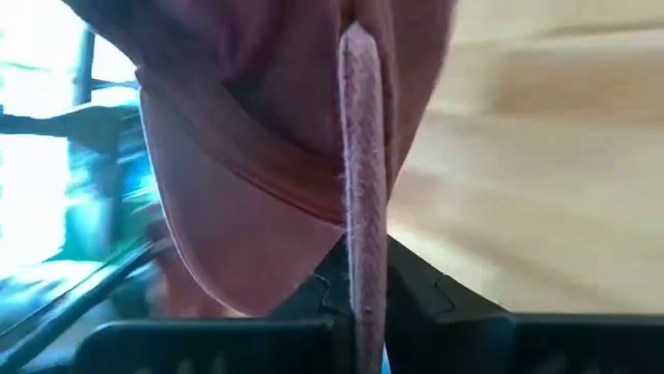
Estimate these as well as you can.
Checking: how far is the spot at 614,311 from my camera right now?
approx. 0.157 m
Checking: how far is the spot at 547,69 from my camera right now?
approx. 0.181 m
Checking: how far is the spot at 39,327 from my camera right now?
approx. 0.478 m
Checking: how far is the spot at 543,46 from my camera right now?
approx. 0.183 m
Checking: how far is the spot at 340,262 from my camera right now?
approx. 0.081 m
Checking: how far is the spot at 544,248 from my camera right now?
approx. 0.180 m
